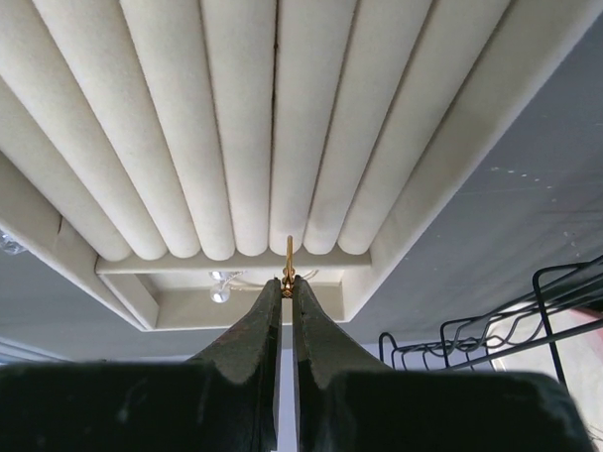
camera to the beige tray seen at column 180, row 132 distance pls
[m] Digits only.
0.102

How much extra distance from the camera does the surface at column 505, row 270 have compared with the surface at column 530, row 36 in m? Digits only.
0.201

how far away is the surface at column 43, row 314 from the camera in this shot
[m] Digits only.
0.298

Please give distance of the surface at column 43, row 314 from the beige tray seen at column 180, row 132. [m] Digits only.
0.276

